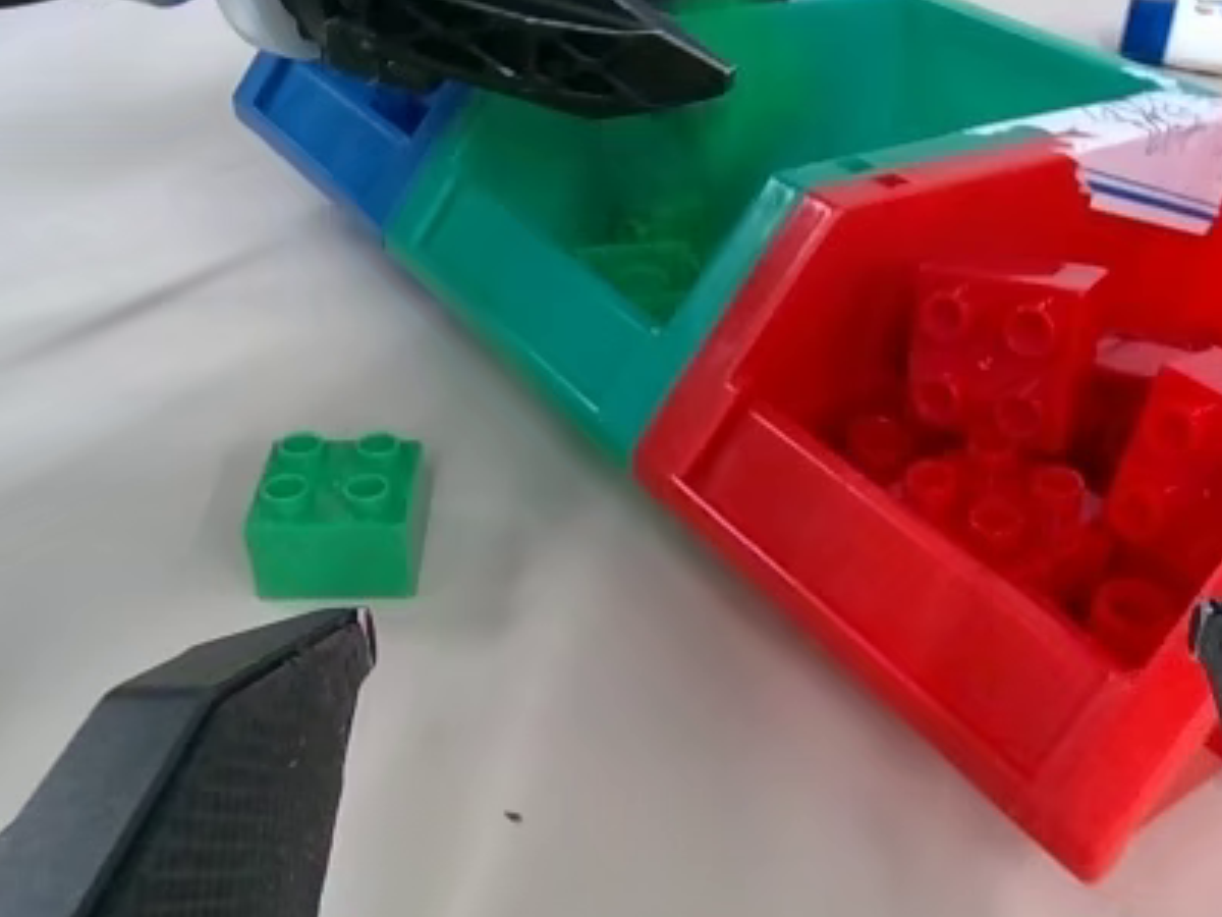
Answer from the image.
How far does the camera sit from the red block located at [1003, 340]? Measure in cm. Depth: 22.1cm.
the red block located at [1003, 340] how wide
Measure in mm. That'd be about 34mm.
